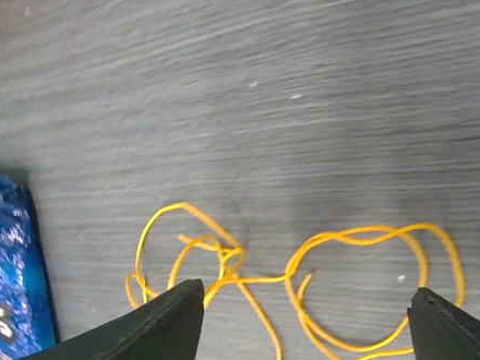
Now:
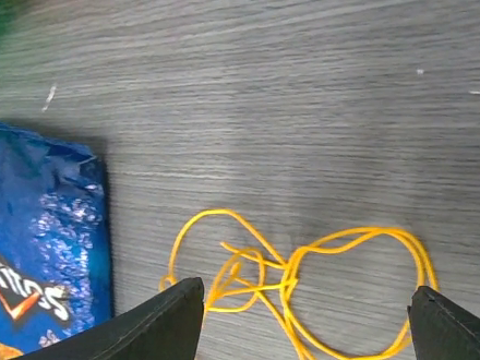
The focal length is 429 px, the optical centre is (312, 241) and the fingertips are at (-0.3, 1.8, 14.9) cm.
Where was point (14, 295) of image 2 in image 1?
out of view
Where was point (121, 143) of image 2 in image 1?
[40, 171]
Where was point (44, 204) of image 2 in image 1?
out of view
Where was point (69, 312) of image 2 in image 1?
[12, 329]
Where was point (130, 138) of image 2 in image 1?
[47, 165]
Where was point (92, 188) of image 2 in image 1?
[18, 214]
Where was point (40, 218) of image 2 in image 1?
out of view
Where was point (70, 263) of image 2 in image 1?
[7, 283]
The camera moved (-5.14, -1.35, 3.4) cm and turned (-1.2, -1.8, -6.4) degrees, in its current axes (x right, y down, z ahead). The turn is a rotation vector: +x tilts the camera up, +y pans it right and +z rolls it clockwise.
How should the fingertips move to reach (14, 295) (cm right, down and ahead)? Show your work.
Same point in image 1: out of view, so can't triangulate
Depth ≈ 30.3 cm
Right of the camera ≈ -21.4 cm
Down from the camera ≈ 3.8 cm
From the fingertips = (right, down, depth) − fingertips = (-21.4, 3.8, 30.3) − (-0.3, 1.8, 14.9) = (-21.1, 2.0, 15.4) cm
Would the fingertips close on that exact spot? no
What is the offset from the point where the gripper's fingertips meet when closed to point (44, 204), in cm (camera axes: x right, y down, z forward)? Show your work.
Same point in image 1: out of view, so can't triangulate
Depth ≈ 25.3 cm
Right of the camera ≈ -16.0 cm
Down from the camera ≈ -2.2 cm
From the fingertips = (right, down, depth) − fingertips = (-16.0, -2.2, 25.3) − (-0.3, 1.8, 14.9) = (-15.7, -4.0, 10.4) cm
Would the fingertips close on that exact spot? no
